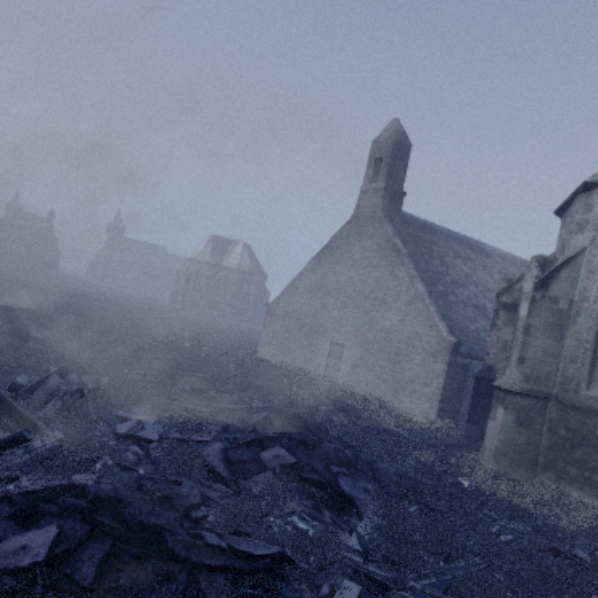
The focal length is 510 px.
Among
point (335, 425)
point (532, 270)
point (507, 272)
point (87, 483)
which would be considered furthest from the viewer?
point (507, 272)

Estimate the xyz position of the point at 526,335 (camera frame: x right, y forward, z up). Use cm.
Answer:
(536, 1241, -89)

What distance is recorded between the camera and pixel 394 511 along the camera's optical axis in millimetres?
7873

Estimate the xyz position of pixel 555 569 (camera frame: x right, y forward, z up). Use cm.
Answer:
(345, 703, -368)

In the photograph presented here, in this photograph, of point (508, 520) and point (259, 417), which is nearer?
point (508, 520)

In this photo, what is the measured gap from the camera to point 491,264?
28.0 m

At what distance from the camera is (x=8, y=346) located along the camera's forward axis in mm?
15383

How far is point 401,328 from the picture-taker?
21235mm

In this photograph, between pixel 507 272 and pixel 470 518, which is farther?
pixel 507 272

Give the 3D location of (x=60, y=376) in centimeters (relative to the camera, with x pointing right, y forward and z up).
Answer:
(-508, 1068, -168)

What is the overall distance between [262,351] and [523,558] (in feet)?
75.8

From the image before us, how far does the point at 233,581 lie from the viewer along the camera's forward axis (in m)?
5.13

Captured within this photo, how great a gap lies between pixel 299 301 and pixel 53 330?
12.3 m

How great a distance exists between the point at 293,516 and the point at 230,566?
7.92 feet

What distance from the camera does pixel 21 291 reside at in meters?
42.2

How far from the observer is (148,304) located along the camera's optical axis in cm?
6888

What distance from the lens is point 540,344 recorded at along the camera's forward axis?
12.4 metres

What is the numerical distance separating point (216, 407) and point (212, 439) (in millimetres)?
3788

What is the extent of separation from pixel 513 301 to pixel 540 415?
423 cm

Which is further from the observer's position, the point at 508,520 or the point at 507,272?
the point at 507,272

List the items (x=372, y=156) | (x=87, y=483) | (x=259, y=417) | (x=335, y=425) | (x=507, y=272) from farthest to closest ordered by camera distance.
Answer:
(x=507, y=272)
(x=372, y=156)
(x=335, y=425)
(x=259, y=417)
(x=87, y=483)

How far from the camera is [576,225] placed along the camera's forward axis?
513 inches

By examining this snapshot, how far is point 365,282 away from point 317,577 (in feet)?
61.7
